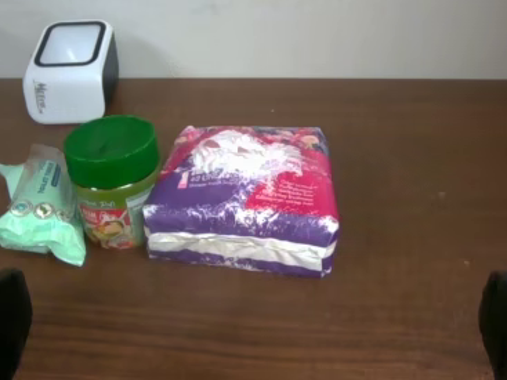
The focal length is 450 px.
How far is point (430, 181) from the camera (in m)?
0.414
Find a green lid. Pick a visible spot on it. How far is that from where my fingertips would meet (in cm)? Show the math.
Where the fingertips would meet: pixel (249, 294), depth ≈ 9.5 cm
Green lid: pixel (111, 151), depth ≈ 30.9 cm
Forward = object depth - fingertip depth = 30.9 - 9.5 = 21.4 cm
Right of the fingertips ≈ -9.5 cm
Down from the fingertips ≈ -2.0 cm
Distance = sqrt(forward^2 + right^2 + down^2) = sqrt(21.4^2 + (-9.5)^2 + (-2.0)^2) = 23.5 cm
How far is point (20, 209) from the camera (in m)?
0.317
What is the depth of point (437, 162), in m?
0.441
